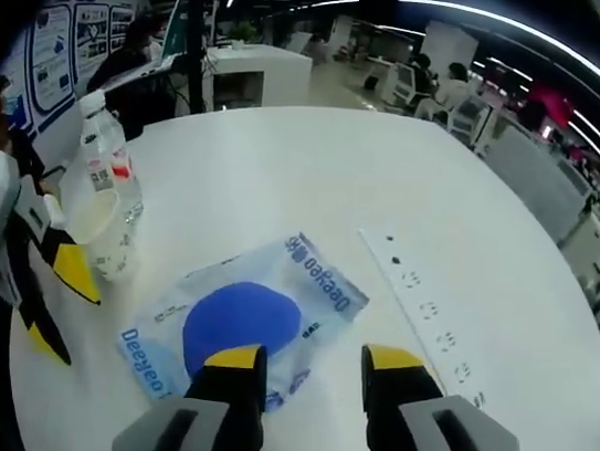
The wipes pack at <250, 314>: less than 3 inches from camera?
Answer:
no
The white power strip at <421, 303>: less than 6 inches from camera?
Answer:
no
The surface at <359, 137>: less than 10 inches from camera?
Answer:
no
